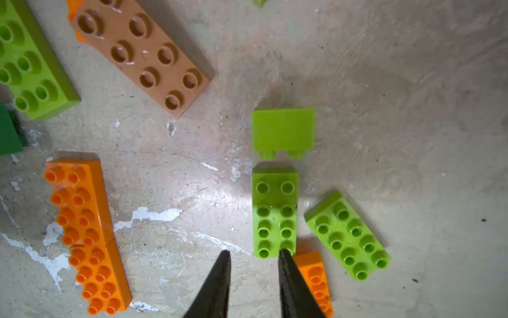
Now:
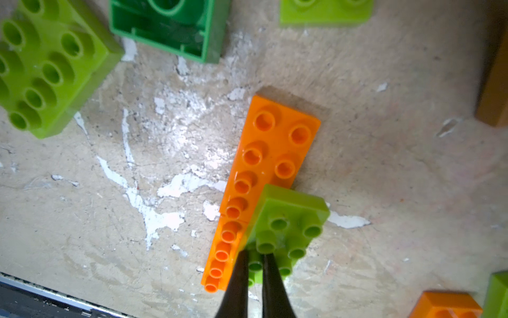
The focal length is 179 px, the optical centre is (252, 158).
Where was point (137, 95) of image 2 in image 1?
[2, 185]
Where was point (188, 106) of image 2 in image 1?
[29, 179]
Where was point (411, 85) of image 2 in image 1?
[131, 115]
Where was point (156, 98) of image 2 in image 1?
[12, 182]
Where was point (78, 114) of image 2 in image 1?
out of view
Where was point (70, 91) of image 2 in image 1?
out of view
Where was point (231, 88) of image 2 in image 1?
[44, 159]
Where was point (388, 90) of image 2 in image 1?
[121, 123]
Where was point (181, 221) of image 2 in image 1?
[68, 259]
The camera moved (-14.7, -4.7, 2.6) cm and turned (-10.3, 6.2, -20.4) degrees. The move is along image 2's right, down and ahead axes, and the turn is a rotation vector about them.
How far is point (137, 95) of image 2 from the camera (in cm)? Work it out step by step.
In image 1: (2, 185)
Lens distortion: small
Without the rotation = (2, 185) rotated by (10.3, -6.2, 20.4) degrees = (-63, 42)
Shift in x = -63 - 137 = -200 px
Pixels from centre = -63 - 252 = -315 px
Depth = (focal length × move right - pixels from centre × move ahead) / shift = (179 × (-14.7) - (-315) × 2.6) / (-200) = (-2631.3 - (-819)) / (-200) = -1812.3 / (-200) = 9.1 cm
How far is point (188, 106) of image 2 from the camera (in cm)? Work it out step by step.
In image 1: (29, 179)
Lens distortion: small
Without the rotation = (29, 179) rotated by (10.3, -6.2, 20.4) degrees = (-24, 49)
Shift in x = -24 - 188 = -212 px
Pixels from centre = -24 - 252 = -276 px
Depth = (focal length × move right - pixels from centre × move ahead) / shift = (179 × (-14.7) - (-276) × 2.6) / (-212) = (-2631.3 - (-717.6)) / (-212) = -1913.7 / (-212) = 9.0 cm
